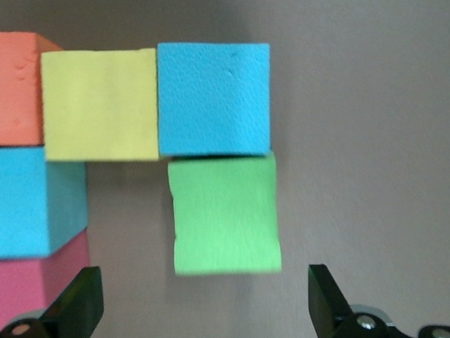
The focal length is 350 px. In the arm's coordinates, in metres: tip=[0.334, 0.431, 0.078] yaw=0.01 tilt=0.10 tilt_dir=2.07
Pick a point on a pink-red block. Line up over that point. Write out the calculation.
Pink-red block: pixel (1, 296)
Spot straight below the gripper: (211, 250)
Error right in the picture ≈ -0.114 m
Error up in the picture ≈ -0.023 m
Picture right, in the arm's axes = (cos(yaw), sin(yaw)) = (cos(0.01), sin(0.01)) = (1.000, 0.010)
Picture up, in the arm's axes = (-sin(yaw), cos(yaw)) = (-0.010, 1.000)
Move = error right * picture right + error up * picture up = -0.114 * (1.000, 0.010) + (-0.023) * (-0.010, 1.000) = (-0.114, -0.024) m
New position = tip + move = (0.334, 0.431) + (-0.114, -0.024) = (0.220, 0.407) m
Distance to move = sqrt((-0.114)^2 + (-0.024)^2) = 0.116 m
Lined up before moving (within 0.02 m)? 0.116 >= 0.02, so no
